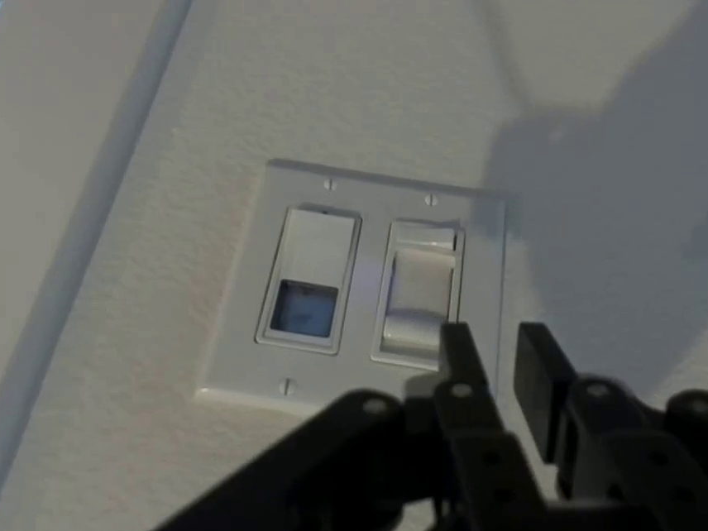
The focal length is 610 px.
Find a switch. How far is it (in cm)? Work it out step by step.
Pixel: (422, 263)
Edge pixels: (381, 289), (456, 300)
Apparent size = sqrt((456 - 381)**2 + (300 - 289)**2) = 76 px
True size ~ 3.1 cm
Depth = focal length * true size / apparent size = 610 * 3.1 / 76 = 24.9 cm
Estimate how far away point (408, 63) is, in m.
0.319
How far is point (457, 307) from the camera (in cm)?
24.9
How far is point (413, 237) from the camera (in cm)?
26.2
